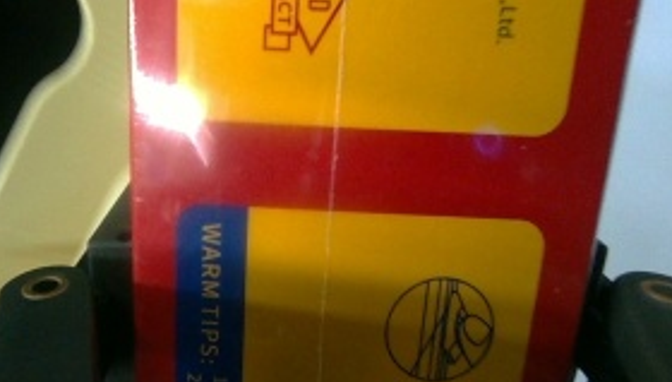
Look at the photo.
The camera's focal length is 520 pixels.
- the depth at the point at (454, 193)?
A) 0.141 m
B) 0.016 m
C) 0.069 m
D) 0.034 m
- C
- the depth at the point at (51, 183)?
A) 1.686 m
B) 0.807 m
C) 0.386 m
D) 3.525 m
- C
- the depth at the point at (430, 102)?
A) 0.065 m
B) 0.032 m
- A
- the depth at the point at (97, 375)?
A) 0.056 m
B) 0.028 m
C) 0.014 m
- A
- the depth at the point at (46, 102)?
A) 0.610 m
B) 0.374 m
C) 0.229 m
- B
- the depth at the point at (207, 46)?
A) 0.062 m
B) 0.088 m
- A
